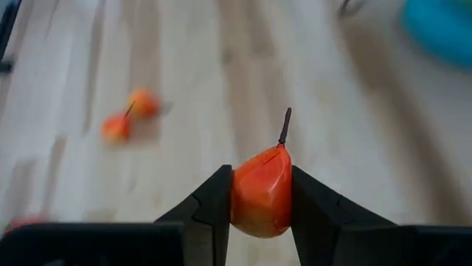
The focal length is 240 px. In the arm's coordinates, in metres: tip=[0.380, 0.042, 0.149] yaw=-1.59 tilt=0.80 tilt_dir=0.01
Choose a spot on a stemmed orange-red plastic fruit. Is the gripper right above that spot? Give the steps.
Stemmed orange-red plastic fruit: at (263, 193)
Spot straight below the gripper: (259, 175)
Offset right in the image ≈ -0.001 m
Offset up in the image ≈ -0.012 m
Image right, in the arm's axes = (cos(yaw), sin(yaw)) = (cos(-1.59), sin(-1.59)) = (-0.019, -1.000)
Image up, in the arm's axes = (-sin(yaw), cos(yaw)) = (1.000, -0.019)
Move = offset right × image right + offset up × image up = -0.001 × (-0.019, -1.000) + (-0.012) × (1.000, -0.019) = (-0.012, 0.001) m
New position = tip + move = (0.380, 0.042) + (-0.012, 0.001) = (0.368, 0.043) m
Distance to move = √((-0.012)² + 0.001²) = 0.012 m
Lined up (within 0.02 m)? 0.012 < 0.02, so yes
